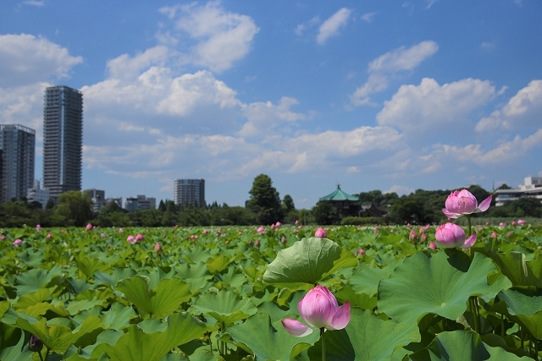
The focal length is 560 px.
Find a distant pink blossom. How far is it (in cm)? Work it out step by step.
Pixel: (464, 204)
Edge pixels: (442, 209), (490, 202)
Apparent size = sqrt((490 - 442)^2 + (209 - 202)^2) = 49 px
True size ≈ 17.7 cm
Depth = focal length * true size / apparent size = 560 * 17.7 / 49 = 202.3 cm
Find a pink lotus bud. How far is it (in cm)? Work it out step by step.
Pixel: (318, 313)
Edge pixels: (283, 325), (349, 303)
Apparent size = sqrt((349 - 283)^2 + (325 - 303)^2) = 70 px
True size ≈ 18.2 cm
Depth = focal length * true size / apparent size = 560 * 18.2 / 70 = 145.6 cm
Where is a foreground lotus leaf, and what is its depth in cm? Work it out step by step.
Pixel: (437, 285)
Edge pixels: (379, 297), (506, 278)
Apparent size = sqrt((506 - 379)^2 + (297 - 278)^2) = 128 px
True size ≈ 41.9 cm
Depth = focal length * true size / apparent size = 560 * 41.9 / 128 = 183.3 cm
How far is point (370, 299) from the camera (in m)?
2.138
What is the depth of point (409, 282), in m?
1.869
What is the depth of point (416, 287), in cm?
185.0
